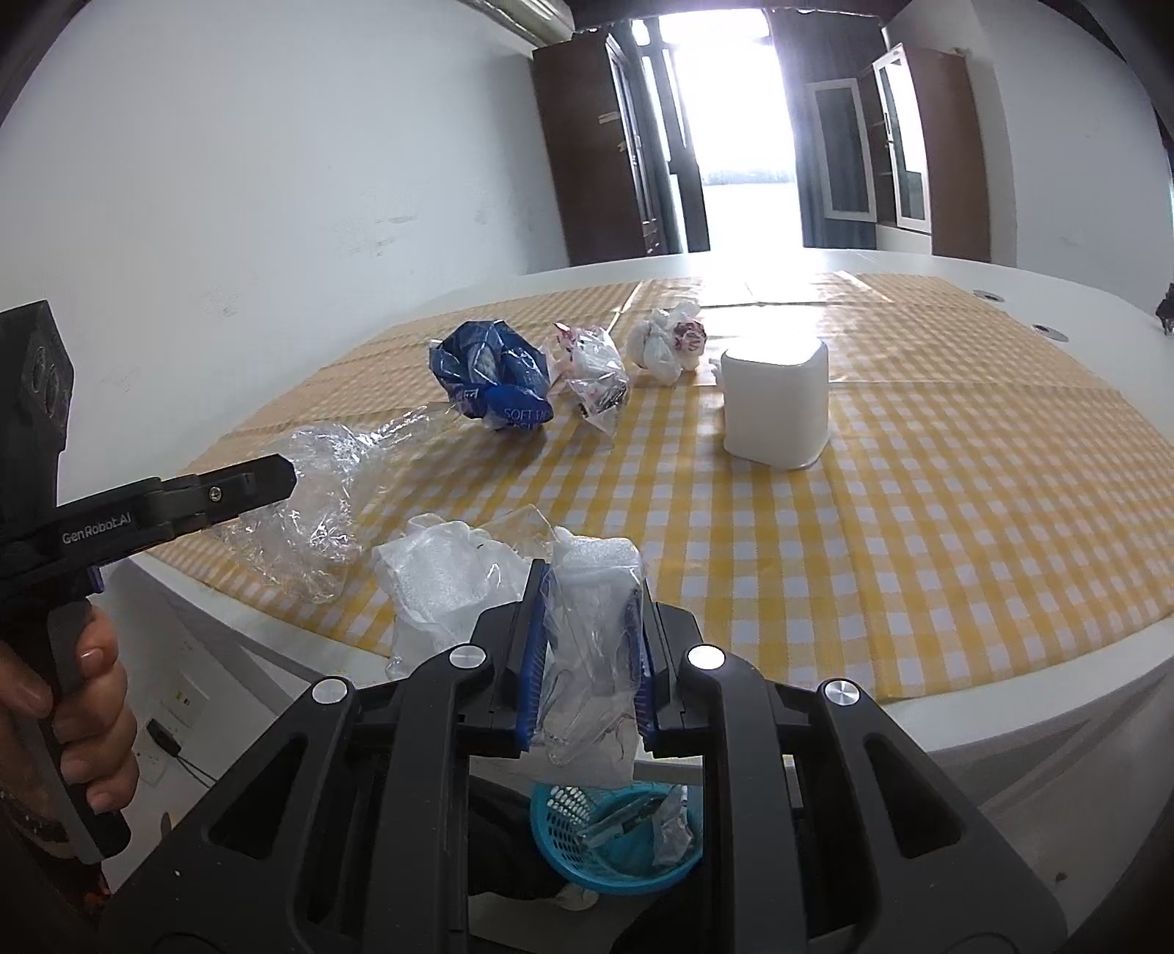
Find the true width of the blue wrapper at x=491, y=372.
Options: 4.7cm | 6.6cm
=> 6.6cm
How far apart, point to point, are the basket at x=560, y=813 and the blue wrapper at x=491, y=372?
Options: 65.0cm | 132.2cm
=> 65.0cm
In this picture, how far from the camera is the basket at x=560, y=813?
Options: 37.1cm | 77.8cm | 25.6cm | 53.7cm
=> 53.7cm
